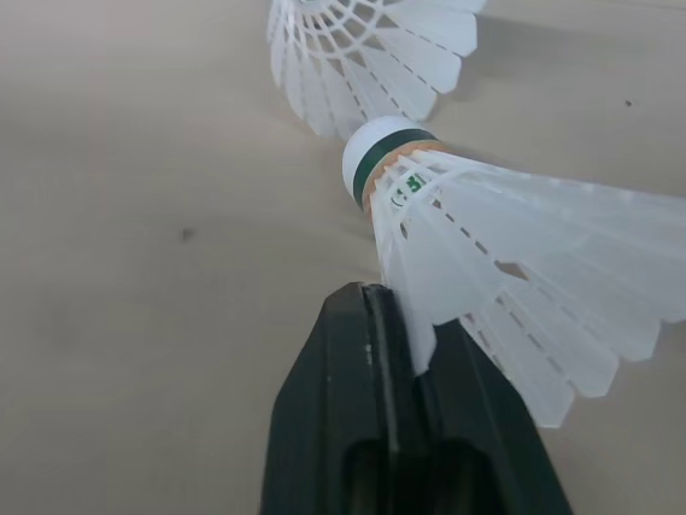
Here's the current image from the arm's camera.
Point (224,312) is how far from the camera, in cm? 10.6cm, roughly.
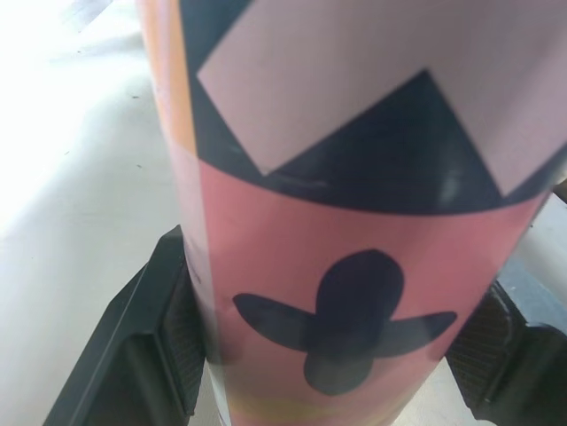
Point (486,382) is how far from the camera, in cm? 6.2cm, roughly.
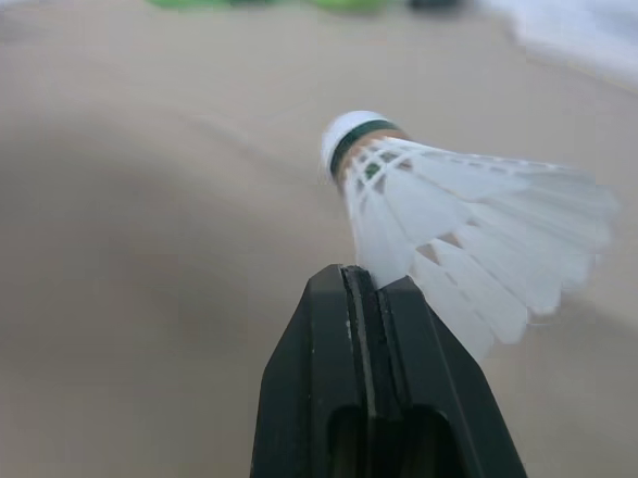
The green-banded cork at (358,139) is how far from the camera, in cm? 12.9cm, roughly.
